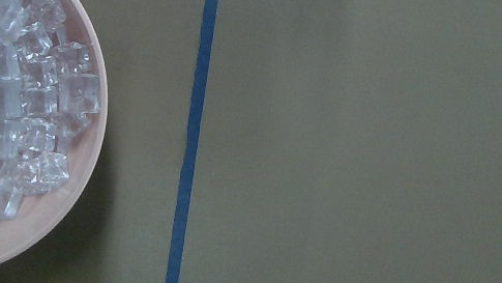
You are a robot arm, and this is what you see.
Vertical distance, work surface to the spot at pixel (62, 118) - 5 cm
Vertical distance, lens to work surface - 36 cm
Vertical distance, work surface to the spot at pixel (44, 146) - 5 cm
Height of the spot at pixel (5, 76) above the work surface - 6 cm
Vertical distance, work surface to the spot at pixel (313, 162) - 0 cm
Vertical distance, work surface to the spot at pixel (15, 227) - 6 cm
